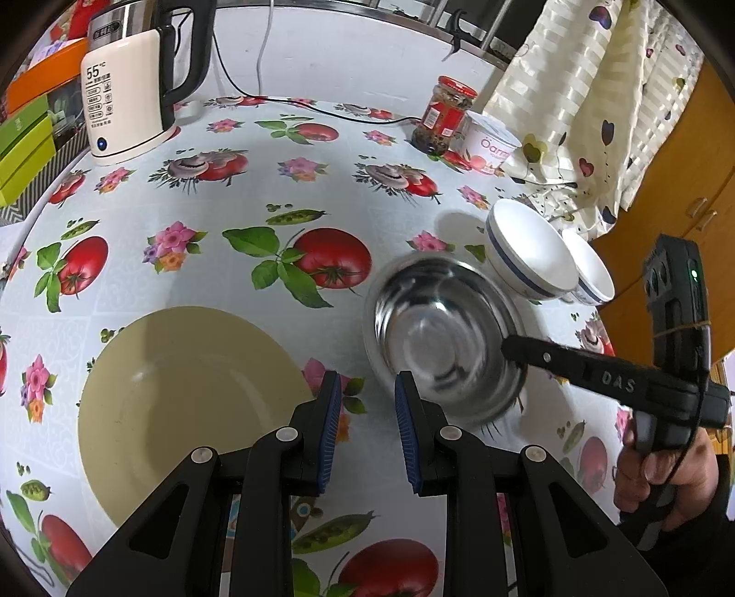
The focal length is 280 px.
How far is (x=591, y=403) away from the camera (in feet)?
0.778

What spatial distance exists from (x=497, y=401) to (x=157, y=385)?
21.3 centimetres

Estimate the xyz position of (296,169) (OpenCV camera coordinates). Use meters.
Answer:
(-0.079, -0.159, 0.289)

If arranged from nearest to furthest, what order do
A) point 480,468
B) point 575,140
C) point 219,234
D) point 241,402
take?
point 480,468, point 241,402, point 219,234, point 575,140

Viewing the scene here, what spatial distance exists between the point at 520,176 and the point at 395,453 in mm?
677

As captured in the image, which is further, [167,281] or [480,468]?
[167,281]

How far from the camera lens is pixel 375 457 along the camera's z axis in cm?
16.3

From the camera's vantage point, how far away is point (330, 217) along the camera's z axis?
10.22 inches

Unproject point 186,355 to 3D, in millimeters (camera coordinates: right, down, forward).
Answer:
(-104, 27, 138)

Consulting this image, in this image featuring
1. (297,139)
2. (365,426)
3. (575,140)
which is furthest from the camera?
(575,140)

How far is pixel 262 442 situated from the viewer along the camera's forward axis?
74 millimetres

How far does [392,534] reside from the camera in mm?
137

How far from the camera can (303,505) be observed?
13.6cm

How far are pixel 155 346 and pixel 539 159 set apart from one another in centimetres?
73.8

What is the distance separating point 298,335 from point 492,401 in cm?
13.8

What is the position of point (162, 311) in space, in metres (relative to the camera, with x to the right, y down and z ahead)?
(-0.121, 0.001, 0.137)

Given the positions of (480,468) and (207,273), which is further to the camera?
(207,273)

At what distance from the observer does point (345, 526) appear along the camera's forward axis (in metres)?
0.134

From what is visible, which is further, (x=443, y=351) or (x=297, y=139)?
(x=297, y=139)

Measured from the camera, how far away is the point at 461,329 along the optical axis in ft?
0.633

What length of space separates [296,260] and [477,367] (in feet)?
0.530

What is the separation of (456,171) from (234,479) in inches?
18.79

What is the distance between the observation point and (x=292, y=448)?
73 millimetres
